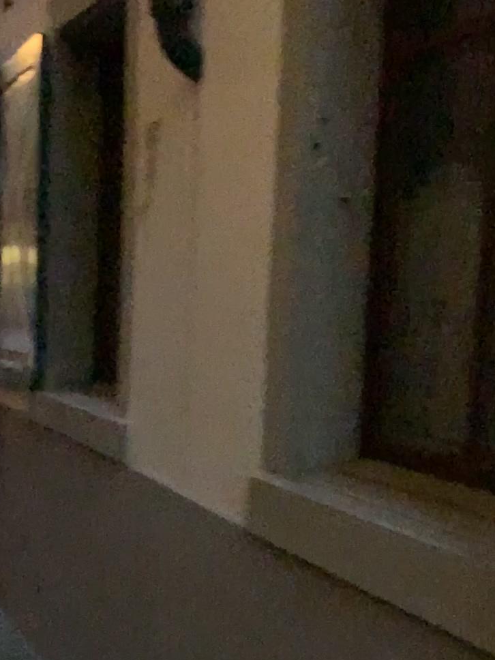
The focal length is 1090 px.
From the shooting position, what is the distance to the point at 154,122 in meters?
3.70

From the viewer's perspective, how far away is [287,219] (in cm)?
266

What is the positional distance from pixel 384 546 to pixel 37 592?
274 cm

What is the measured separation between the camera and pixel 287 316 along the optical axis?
2649 mm

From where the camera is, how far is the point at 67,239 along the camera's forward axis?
15.6 feet

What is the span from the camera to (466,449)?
2402mm

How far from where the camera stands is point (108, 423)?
13.6 ft

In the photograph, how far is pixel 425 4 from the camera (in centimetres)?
296

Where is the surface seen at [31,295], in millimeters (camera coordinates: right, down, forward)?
(-953, -147, 4946)

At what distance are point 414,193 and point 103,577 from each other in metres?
1.95

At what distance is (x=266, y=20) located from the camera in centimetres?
287

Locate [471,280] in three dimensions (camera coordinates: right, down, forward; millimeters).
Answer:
(518, -115, 2501)

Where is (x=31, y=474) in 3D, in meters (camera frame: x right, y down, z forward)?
(-0.90, 0.61, 4.60)

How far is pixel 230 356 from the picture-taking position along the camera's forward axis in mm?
3000
